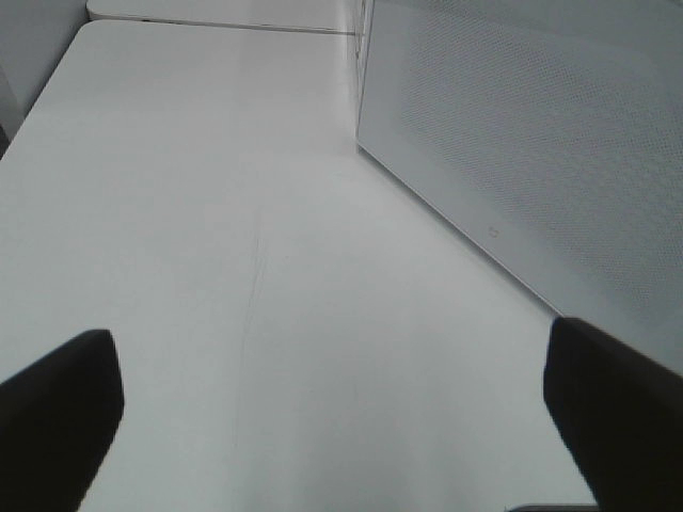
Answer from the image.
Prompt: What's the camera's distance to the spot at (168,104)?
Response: 23.4 inches

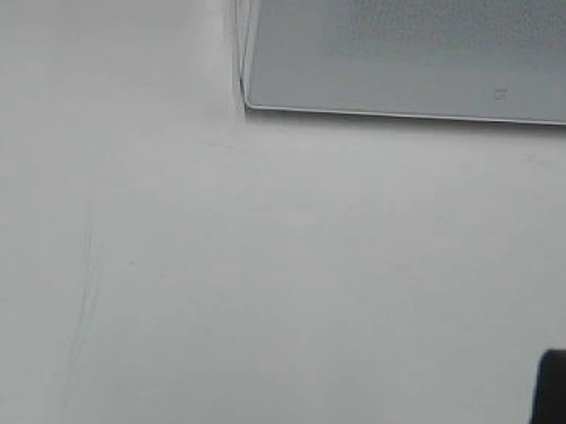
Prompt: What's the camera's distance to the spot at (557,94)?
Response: 21.9 inches

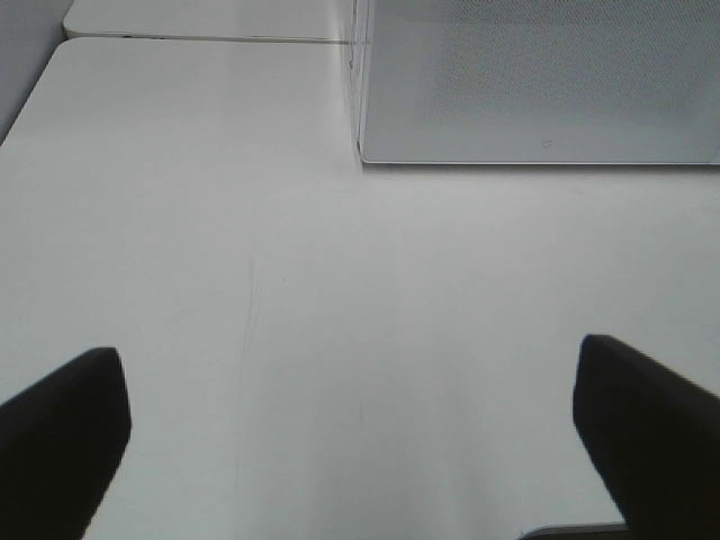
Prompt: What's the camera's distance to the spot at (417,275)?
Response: 18.7 inches

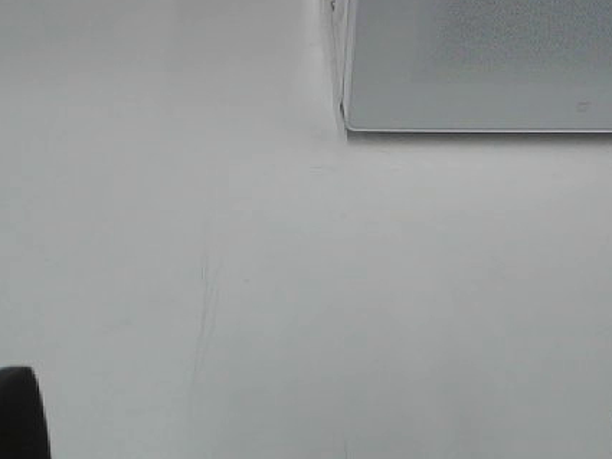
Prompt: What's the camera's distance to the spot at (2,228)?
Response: 19.7 inches

